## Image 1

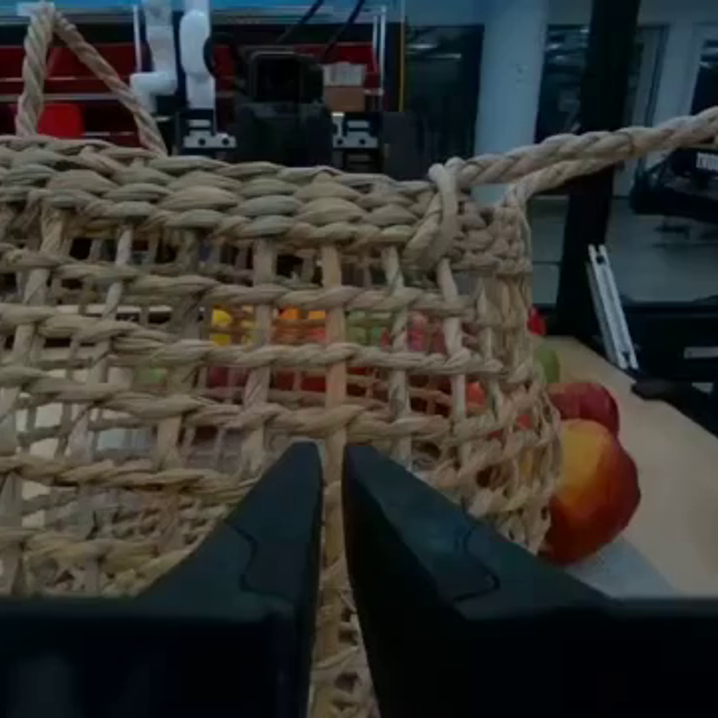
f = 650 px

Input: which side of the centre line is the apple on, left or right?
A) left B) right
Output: B) right
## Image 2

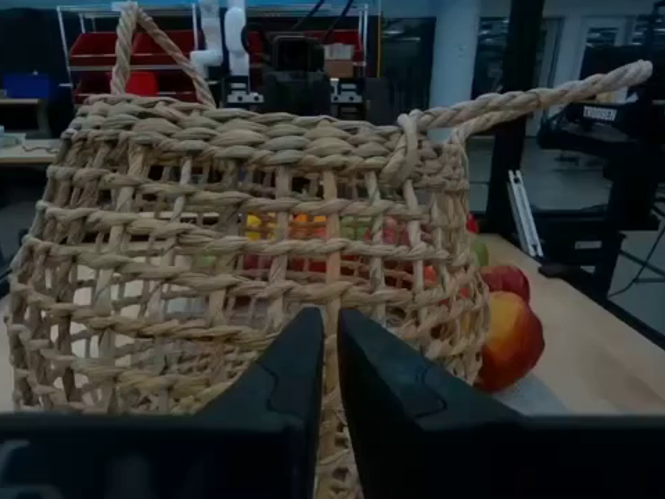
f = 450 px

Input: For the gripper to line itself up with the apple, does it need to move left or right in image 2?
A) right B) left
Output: A) right
